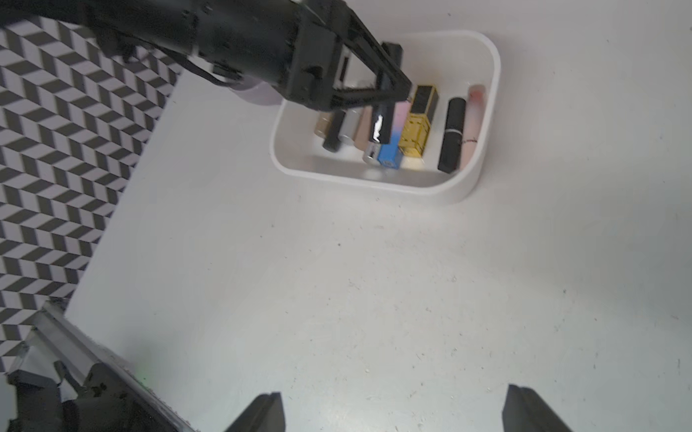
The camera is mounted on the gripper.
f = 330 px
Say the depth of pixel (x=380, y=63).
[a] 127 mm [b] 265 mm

b

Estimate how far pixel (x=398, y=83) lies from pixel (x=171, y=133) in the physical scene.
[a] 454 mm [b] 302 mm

a

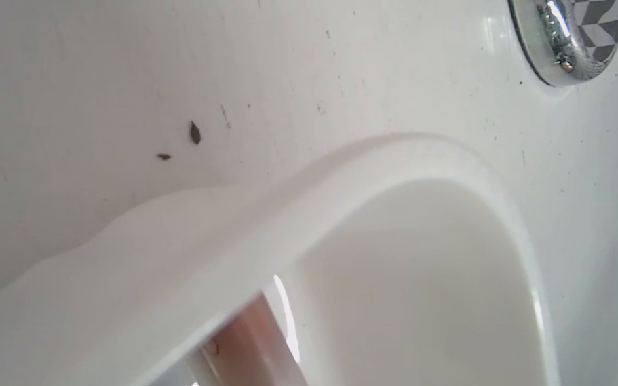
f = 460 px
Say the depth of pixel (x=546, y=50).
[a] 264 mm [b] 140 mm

a

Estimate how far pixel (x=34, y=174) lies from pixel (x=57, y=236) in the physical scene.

14 mm

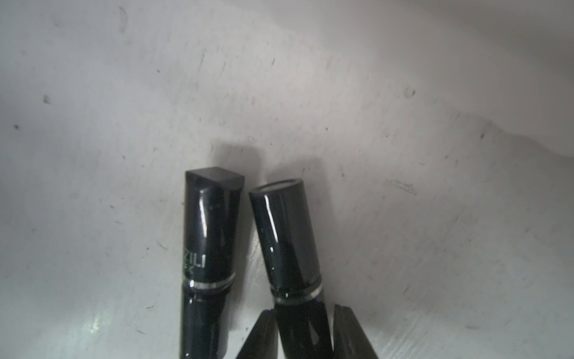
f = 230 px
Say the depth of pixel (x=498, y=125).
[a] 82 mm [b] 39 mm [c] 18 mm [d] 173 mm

a

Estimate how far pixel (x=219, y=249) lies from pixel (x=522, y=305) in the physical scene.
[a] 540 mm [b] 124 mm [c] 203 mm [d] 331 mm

b

